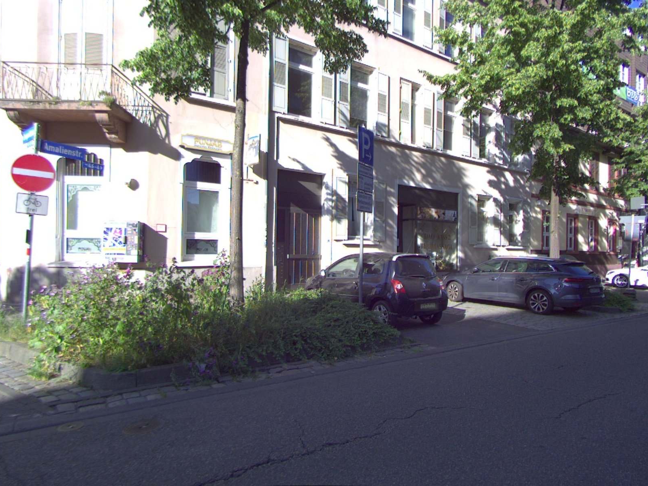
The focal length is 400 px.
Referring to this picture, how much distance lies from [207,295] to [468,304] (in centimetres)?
771

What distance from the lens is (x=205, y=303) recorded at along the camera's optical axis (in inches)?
226

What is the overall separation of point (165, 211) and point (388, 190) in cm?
847

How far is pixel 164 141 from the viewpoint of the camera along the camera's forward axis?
10.8 m

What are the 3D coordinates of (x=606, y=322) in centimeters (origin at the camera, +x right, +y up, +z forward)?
(629, -171, 902)

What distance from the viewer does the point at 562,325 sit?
28.1 ft

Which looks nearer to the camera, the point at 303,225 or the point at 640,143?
the point at 303,225

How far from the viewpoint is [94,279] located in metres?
5.33

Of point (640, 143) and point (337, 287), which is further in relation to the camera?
point (640, 143)

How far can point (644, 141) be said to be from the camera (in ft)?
70.6

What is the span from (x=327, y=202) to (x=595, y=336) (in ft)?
28.5

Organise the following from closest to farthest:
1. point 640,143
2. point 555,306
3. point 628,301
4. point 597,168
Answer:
point 555,306, point 628,301, point 640,143, point 597,168

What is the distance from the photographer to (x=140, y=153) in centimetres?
1050

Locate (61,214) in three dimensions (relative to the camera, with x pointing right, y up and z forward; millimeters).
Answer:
(-7065, 737, 10610)

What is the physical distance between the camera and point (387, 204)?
15697 millimetres

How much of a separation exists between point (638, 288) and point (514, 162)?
308 inches

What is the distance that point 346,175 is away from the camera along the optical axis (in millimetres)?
14525

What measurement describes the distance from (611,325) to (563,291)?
1.65m

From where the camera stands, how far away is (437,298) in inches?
317

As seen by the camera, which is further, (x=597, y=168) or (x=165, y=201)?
(x=597, y=168)

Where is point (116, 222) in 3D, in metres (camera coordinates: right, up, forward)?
(-5.29, 0.50, 10.08)

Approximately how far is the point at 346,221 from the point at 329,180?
1739 mm

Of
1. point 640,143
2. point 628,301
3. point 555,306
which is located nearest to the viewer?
point 555,306
